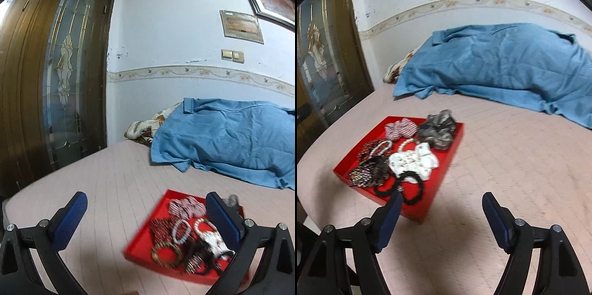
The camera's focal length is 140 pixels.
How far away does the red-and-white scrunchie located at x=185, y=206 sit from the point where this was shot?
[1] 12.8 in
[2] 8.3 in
1
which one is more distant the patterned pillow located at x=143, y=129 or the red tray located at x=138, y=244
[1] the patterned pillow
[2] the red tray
1
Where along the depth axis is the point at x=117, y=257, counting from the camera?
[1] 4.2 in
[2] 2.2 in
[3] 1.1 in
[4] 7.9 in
4
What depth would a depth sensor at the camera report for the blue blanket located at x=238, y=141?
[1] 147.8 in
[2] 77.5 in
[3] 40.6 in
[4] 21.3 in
4
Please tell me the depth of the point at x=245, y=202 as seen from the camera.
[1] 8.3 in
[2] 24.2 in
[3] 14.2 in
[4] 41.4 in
3
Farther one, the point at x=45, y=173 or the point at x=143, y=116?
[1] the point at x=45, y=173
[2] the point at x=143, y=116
2
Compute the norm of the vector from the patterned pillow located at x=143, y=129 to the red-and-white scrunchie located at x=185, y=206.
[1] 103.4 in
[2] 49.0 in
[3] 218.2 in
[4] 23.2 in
4
